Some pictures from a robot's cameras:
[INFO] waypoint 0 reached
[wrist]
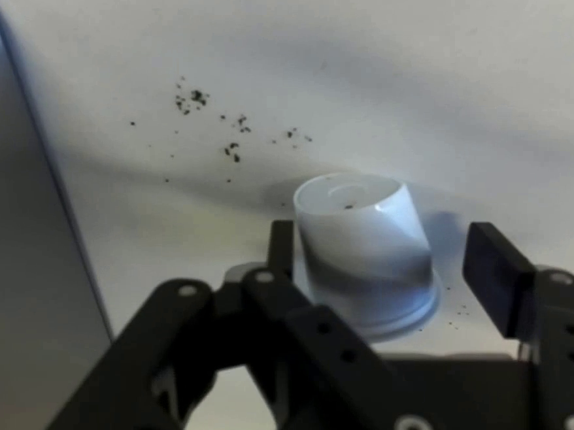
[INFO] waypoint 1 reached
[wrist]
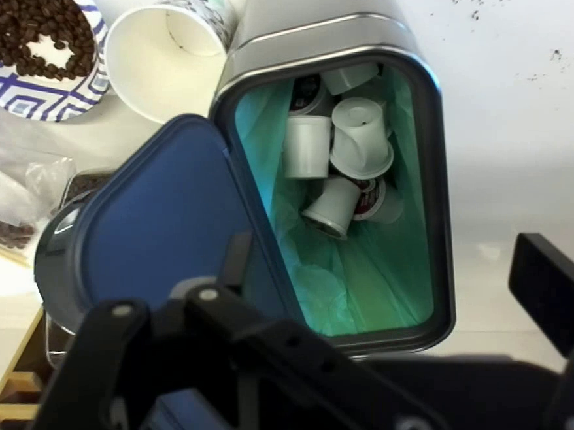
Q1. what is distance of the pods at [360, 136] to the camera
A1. 0.343 m

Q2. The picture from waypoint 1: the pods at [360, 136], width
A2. 0.040 m

